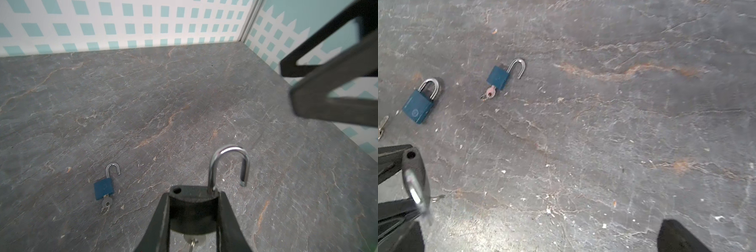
### Test item: indicate whether the loose key at (379,127) is located left or right of the gripper.
Left

### What is the forward (approach-axis) distance from the jaw tips to the shut blue lock at (419,103)? Roughly is fine. Don't use digits.
Two hundred seventy-one millimetres

### How far is it, along the gripper's heading, from the fingertips to the loose key at (379,127)? Roughly is fine. Don't use digits.
Two hundred seventy-nine millimetres

